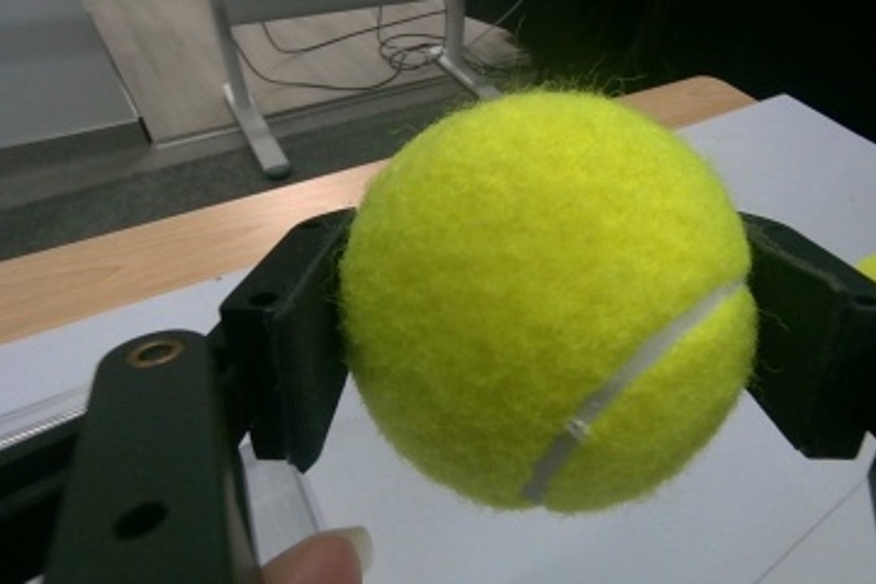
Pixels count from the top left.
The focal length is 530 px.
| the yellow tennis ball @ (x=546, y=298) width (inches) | 2.6 |
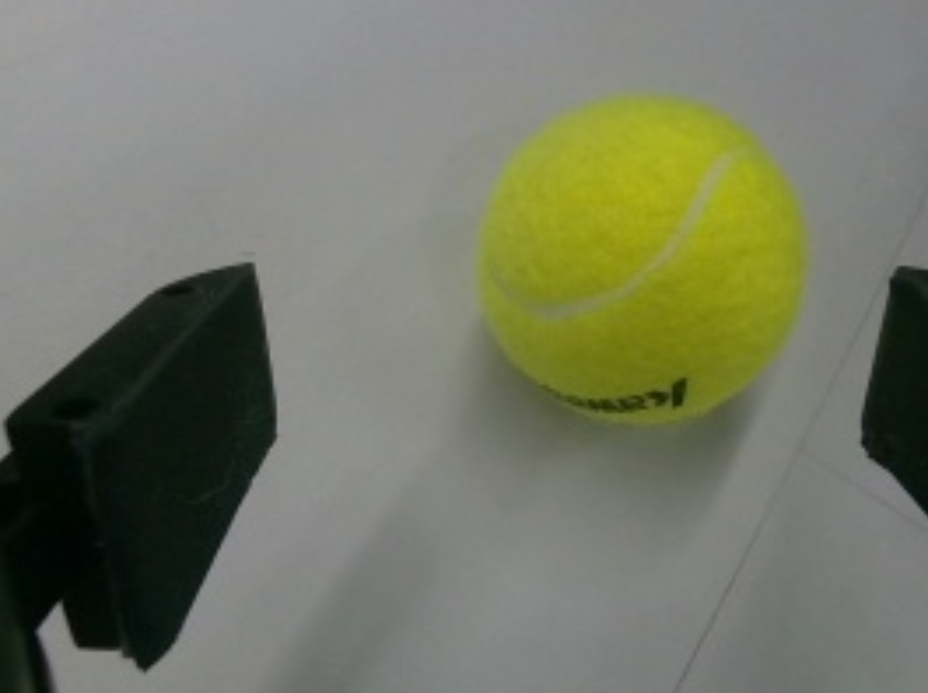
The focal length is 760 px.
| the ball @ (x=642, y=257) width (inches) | 2.4 |
